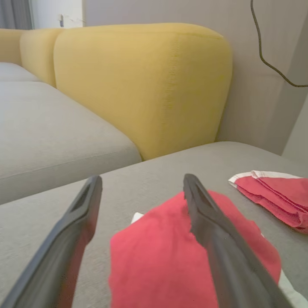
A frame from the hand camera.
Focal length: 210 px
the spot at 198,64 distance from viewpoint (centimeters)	56
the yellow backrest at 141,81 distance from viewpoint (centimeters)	60
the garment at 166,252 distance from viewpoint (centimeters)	15
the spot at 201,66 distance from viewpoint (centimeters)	57
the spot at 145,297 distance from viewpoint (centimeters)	14
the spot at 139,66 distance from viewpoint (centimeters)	60
